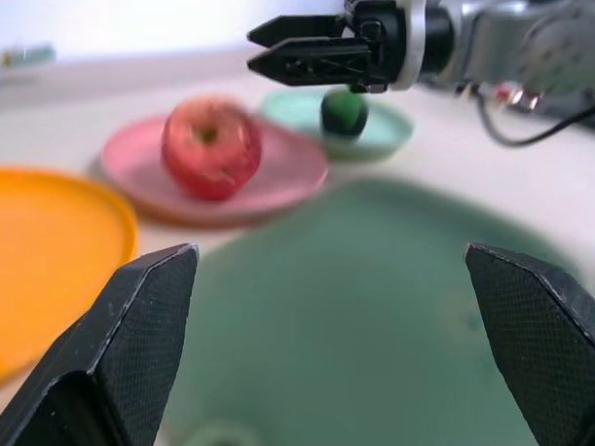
Farther one, the spot at pixel [550, 282] or the spot at pixel [256, 163]? Answer: spot at pixel [256, 163]
Locate a mint green plate with one point. Answer: [394, 133]
